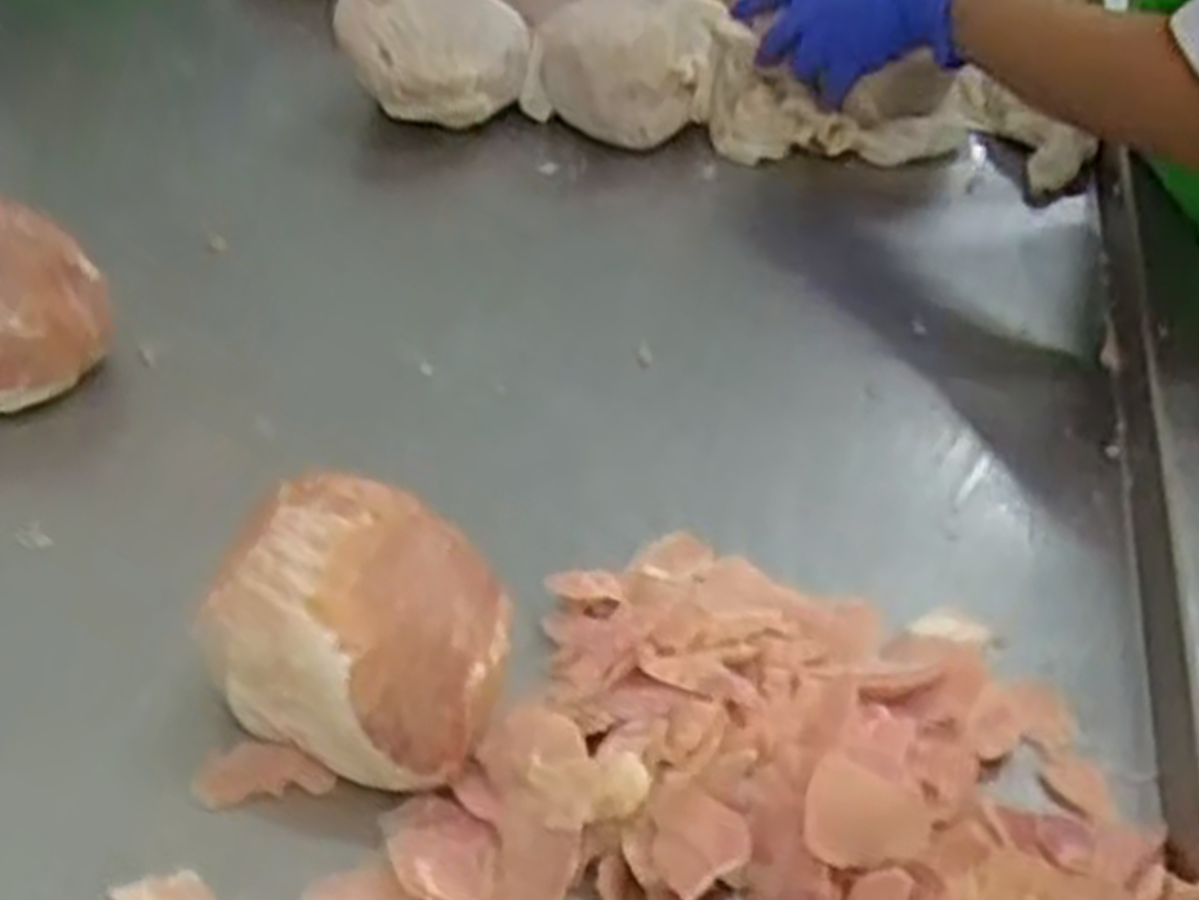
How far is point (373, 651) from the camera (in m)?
0.62
